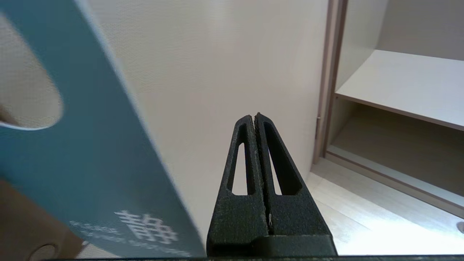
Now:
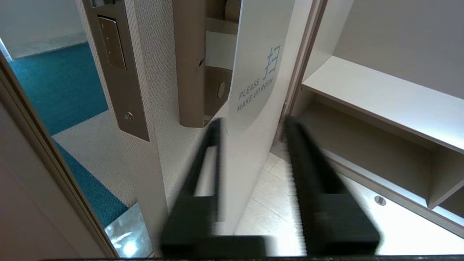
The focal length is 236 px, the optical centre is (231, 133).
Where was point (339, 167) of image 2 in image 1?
[399, 185]
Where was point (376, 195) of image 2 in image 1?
[459, 221]
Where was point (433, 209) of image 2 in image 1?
out of view
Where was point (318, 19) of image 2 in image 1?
[341, 17]
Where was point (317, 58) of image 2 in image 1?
[354, 58]
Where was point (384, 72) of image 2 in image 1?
[452, 58]
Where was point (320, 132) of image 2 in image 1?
[370, 142]
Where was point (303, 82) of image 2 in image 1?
[336, 90]
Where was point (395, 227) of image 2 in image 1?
out of view
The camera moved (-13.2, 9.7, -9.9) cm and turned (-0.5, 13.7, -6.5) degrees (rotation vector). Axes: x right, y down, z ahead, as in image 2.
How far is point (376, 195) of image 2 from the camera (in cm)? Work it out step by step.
In image 1: (459, 221)
Lens distortion: small
Without the rotation = (459, 221) rotated by (0.5, -13.7, 6.5) degrees = (360, 223)
Shift in y = 223 - 195 = 28 px
Pixels from centre = 223 - 133 = 90 px
Depth = (focal length * move down - pixels from centre * move ahead) / shift = (236 * 9.7 - 90 * (-9.9)) / 28 = (2289.2 - (-891)) / 28 = 3180.2 / 28 = 113.6 cm
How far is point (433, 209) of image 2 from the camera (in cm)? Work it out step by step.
In image 1: out of view, so can't triangulate
Depth: about 104.3 cm
